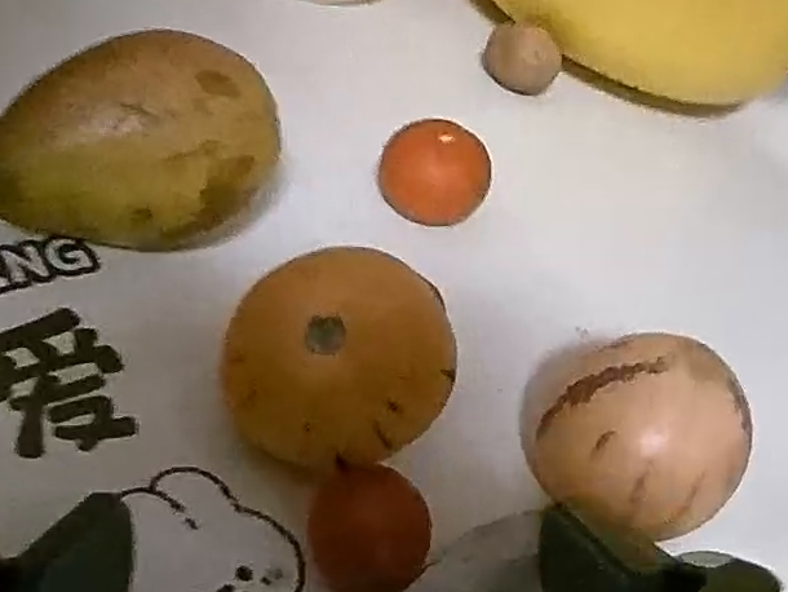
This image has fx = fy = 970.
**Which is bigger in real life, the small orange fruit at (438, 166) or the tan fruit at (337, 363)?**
tan fruit

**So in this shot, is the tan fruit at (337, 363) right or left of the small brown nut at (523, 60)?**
left

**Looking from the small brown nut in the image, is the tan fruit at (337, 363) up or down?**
down

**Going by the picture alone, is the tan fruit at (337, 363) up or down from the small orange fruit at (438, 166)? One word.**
down

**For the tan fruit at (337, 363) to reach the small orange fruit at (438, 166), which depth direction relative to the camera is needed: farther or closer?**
farther

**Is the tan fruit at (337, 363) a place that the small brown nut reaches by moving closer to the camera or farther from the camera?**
closer

